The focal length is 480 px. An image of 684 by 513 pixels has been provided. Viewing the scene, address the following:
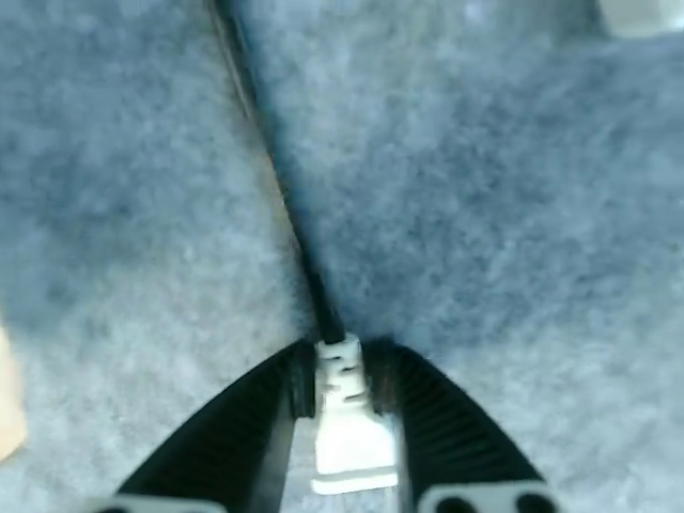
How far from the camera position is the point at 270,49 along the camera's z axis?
8.8cm

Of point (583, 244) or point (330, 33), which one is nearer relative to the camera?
point (330, 33)

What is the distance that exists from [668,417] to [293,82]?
14.1 cm

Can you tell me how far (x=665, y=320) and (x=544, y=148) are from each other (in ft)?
0.202

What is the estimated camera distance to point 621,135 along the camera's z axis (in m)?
0.101

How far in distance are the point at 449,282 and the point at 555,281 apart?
0.026m

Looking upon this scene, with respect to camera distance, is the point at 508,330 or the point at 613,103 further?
the point at 508,330

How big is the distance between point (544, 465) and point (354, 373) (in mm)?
77

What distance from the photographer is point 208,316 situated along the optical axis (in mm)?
114

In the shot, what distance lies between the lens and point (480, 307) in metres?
0.119

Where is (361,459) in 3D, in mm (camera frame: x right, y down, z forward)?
(6, 51, 119)

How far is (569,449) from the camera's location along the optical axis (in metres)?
0.144

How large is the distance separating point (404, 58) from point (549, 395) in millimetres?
99

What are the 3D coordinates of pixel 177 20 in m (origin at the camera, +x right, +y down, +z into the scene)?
(-0.028, -0.040, 0.085)

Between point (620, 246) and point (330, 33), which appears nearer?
point (330, 33)

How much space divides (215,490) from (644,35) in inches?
4.43

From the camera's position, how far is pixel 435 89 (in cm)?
9.3

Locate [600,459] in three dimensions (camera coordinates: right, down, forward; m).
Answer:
(0.079, 0.063, 0.147)

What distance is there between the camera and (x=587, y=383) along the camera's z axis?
133 mm

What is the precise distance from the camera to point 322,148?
9.7cm

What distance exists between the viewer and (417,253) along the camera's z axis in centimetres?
11.0
